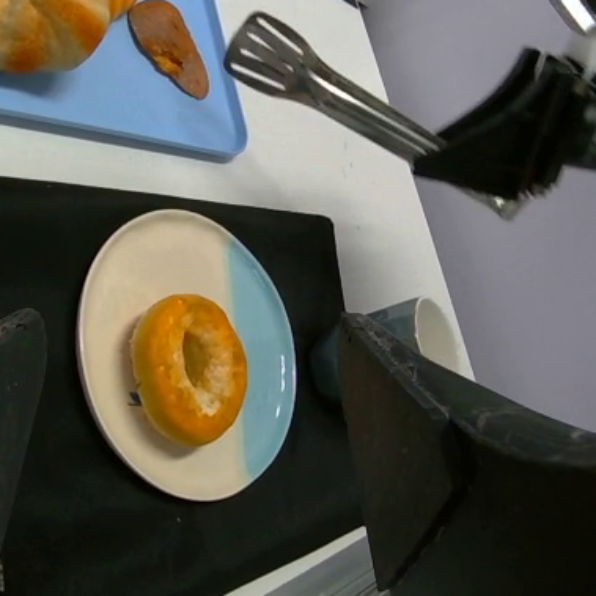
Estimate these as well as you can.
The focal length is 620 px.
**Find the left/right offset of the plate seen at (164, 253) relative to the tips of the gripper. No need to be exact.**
Left: 3cm.

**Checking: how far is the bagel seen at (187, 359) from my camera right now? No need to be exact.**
Approximately 41cm.

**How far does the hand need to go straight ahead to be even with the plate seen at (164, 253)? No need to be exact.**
Approximately 21cm.

